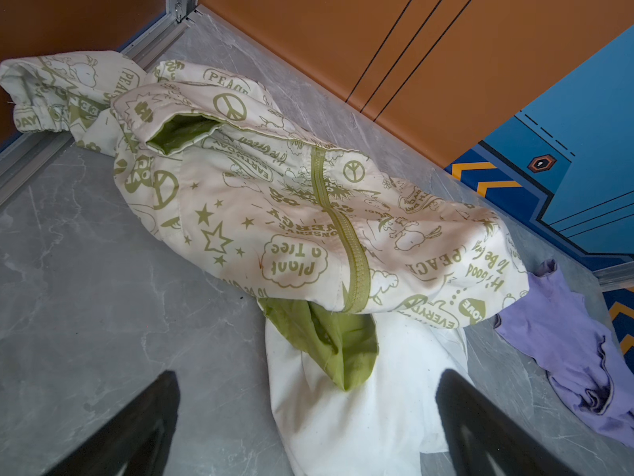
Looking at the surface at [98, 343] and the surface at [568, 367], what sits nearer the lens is the surface at [98, 343].
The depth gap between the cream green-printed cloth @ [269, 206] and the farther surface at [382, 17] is 22.0 centimetres.
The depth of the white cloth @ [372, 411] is 23.8 centimetres.
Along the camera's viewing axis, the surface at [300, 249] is 18.4 centimetres out.
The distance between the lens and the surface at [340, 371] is 22.5 centimetres.
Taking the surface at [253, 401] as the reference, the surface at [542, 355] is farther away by 23.8 centimetres.
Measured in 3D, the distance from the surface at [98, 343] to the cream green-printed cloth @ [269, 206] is 19.3 centimetres.
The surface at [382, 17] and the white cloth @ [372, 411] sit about 52.4 centimetres from each other.
